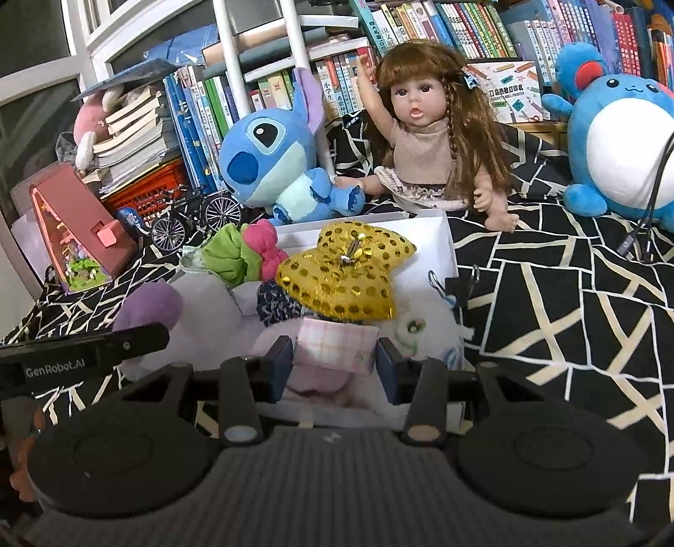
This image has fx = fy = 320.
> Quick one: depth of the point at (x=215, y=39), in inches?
20.2 inches
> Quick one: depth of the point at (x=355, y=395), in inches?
6.9 inches
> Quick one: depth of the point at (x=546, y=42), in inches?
11.6 inches
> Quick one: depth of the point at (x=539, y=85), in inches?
13.3 inches
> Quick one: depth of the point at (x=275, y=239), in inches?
11.7 inches
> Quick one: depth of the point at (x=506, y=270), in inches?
10.3 inches
